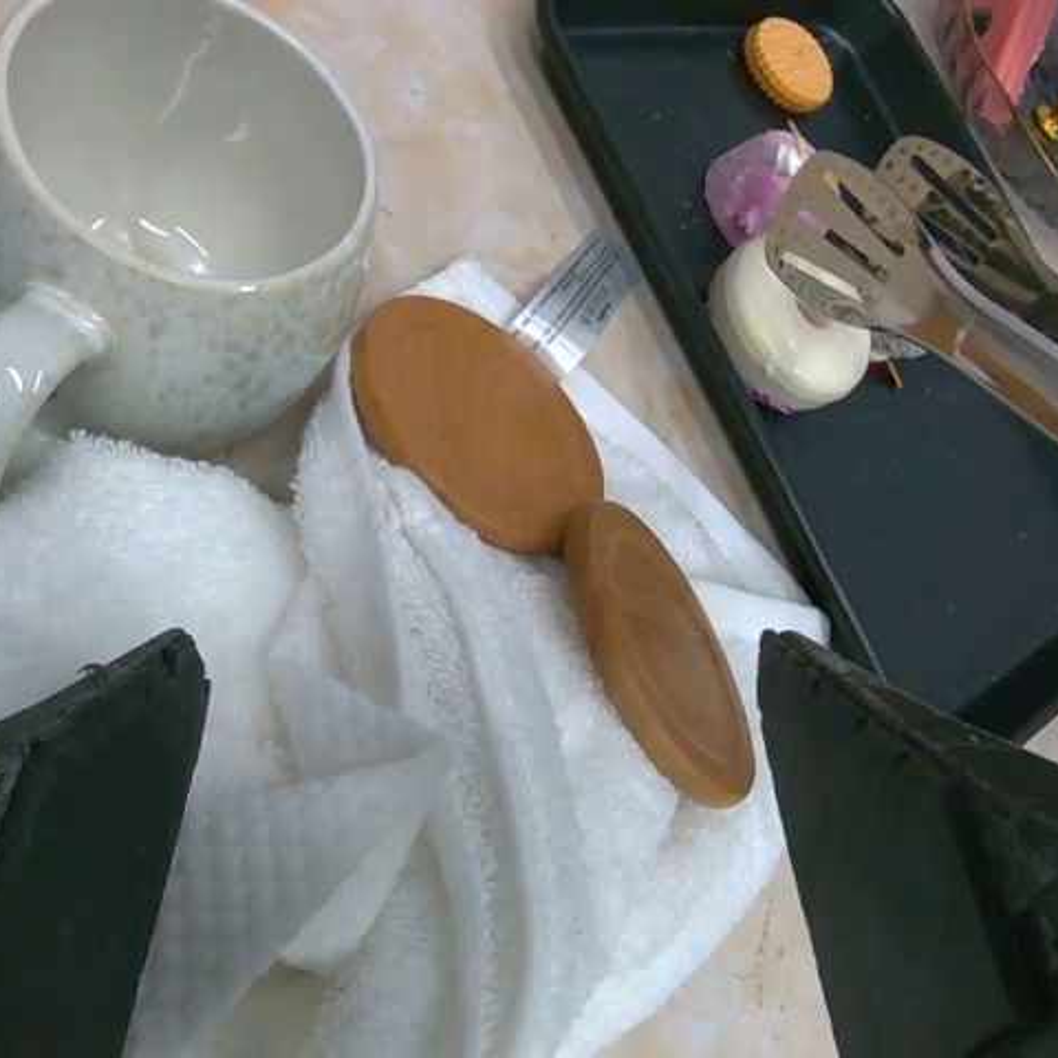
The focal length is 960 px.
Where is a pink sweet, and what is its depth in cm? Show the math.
Location: (746, 181)
Opposite edges: (721, 228), (773, 131)
Apparent size = √((773 − 721)² + (228 − 131)²) = 110 px
Actual size ≈ 4.2 cm
Depth = focal length × actual size / apparent size = 960 × 4.2 / 110 = 36.7 cm
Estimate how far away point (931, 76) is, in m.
0.47
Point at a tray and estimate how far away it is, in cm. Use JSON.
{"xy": [990, 574], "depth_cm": 40.3}
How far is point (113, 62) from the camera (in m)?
0.21
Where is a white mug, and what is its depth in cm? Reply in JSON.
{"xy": [162, 177], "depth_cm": 25.6}
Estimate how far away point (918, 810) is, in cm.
9.5
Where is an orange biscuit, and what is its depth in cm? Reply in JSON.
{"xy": [790, 67], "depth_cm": 43.4}
